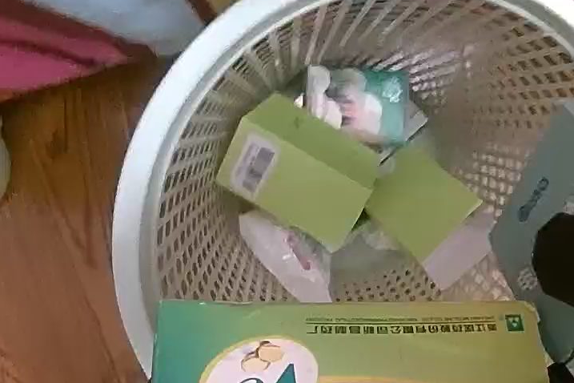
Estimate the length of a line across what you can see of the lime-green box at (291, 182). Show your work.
True size ≈ 6.4 cm
Endpoints: (272, 215), (326, 124)
Size in pixels = √((326 − 272)² + (215 − 124)²) = 106 px
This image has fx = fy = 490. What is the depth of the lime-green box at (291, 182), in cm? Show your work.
Distance from the camera = focal length × true size ÷ size in pixels = 490 × 6.4 ÷ 106 = 29.6 cm
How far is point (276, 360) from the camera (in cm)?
9.2
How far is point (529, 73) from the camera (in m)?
0.23
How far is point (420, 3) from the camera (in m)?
0.19
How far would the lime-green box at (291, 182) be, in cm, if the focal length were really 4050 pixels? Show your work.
Distance from the camera = focal length × true size ÷ size in pixels = 4050 × 6.4 ÷ 106 = 244.5 cm
